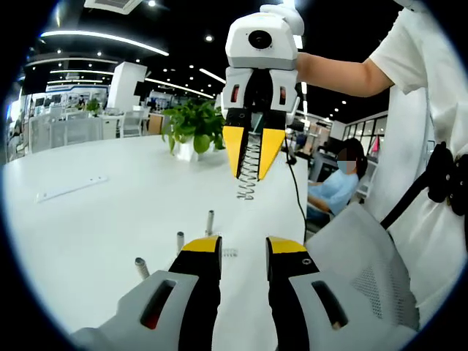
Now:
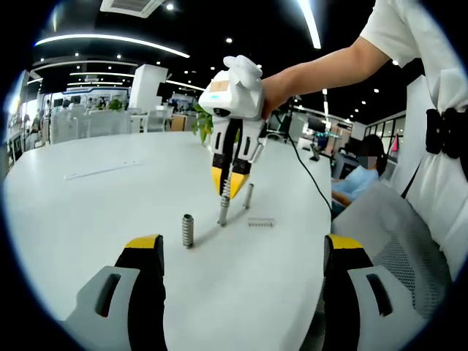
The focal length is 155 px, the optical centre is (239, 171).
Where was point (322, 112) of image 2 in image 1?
[301, 111]
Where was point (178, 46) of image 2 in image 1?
[158, 44]
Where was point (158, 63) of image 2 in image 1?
[137, 61]
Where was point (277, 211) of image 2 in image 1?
[244, 235]
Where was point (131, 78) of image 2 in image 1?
[111, 76]
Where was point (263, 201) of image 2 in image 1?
[230, 223]
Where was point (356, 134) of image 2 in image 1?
[335, 132]
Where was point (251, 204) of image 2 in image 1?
[214, 228]
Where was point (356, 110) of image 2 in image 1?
[336, 110]
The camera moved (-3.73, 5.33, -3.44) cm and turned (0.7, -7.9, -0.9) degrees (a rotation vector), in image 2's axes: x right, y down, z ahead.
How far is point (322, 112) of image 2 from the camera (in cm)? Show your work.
Same point in image 1: (301, 111)
Lens distortion: too large to triangulate
Depth by eye ≈ 541.2 cm
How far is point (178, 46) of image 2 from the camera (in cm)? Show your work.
Same point in image 1: (158, 44)
Lens distortion: too large to triangulate
Depth by eye ≈ 309.1 cm
